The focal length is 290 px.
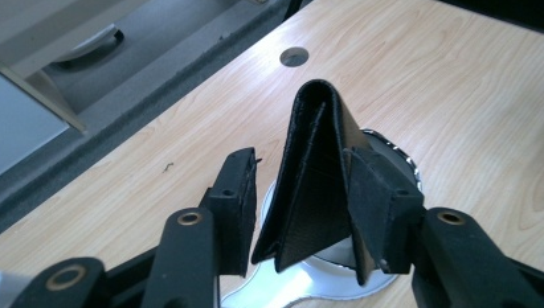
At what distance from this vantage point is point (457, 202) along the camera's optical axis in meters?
0.32

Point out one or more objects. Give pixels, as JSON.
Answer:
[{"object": "black folded wallet", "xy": [314, 188]}]

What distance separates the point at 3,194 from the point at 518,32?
1.74m

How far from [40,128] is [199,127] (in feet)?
3.85

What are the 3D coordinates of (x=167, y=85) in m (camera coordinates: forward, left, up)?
(1.392, 0.506, 0.334)

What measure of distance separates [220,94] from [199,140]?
0.09 m

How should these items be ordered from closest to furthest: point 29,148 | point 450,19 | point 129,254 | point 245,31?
1. point 129,254
2. point 450,19
3. point 29,148
4. point 245,31

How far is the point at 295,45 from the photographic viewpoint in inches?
19.51

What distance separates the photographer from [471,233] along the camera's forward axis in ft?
0.20

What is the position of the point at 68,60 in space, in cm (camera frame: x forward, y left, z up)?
(157.1, 111.7, 51.6)

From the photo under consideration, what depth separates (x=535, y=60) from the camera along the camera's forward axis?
39.0cm

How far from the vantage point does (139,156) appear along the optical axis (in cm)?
43.3

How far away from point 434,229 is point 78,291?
0.07 m

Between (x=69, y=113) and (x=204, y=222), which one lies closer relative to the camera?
(x=204, y=222)

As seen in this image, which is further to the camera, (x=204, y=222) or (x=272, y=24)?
(x=272, y=24)

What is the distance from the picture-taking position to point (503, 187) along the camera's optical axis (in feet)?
1.03

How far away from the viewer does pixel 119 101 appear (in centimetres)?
139.6

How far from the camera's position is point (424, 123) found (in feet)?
1.22
